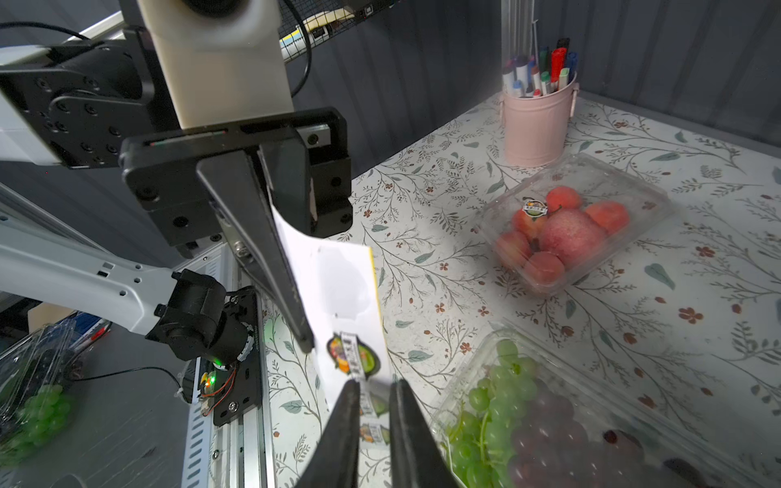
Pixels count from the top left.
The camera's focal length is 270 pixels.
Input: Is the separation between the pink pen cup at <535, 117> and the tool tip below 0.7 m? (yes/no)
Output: yes
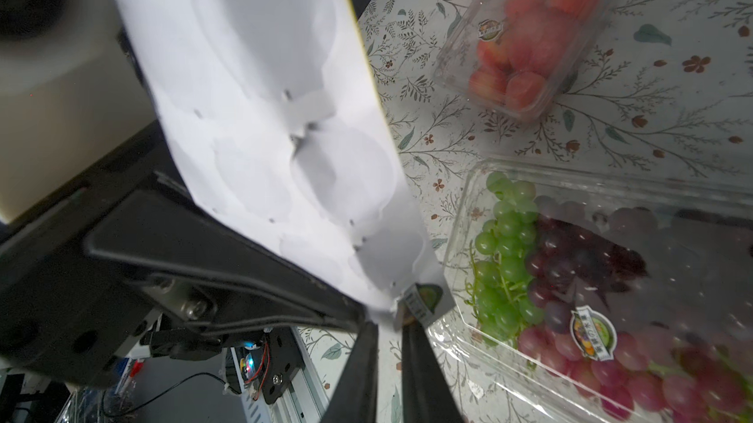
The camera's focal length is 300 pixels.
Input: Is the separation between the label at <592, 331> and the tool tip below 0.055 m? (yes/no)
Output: no
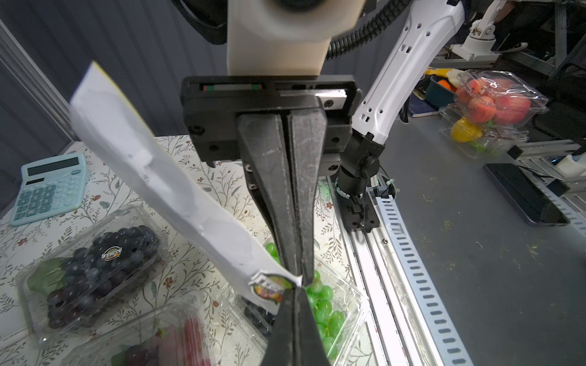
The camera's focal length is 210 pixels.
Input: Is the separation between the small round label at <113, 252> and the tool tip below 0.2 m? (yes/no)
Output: no
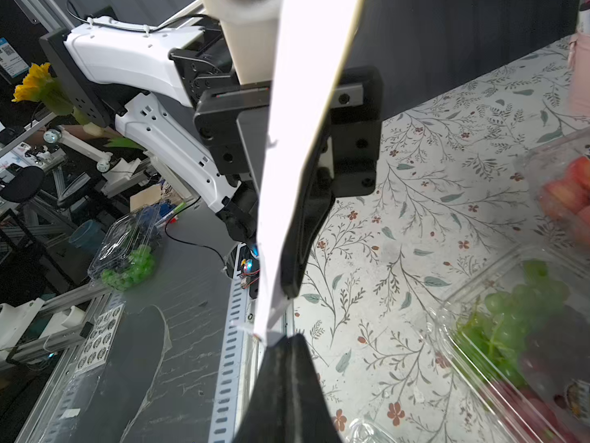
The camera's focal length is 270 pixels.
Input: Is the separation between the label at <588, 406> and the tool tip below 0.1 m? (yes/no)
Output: no
